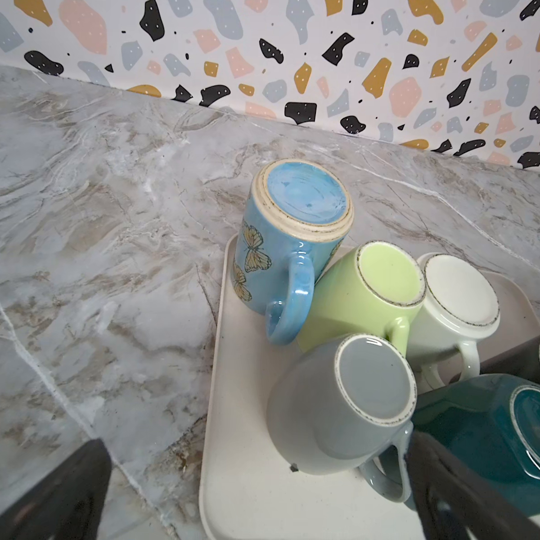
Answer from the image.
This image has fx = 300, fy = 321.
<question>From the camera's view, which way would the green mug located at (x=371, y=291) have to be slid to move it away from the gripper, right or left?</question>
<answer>right</answer>
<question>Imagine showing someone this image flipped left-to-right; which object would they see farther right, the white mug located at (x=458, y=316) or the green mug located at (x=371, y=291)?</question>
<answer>the green mug</answer>
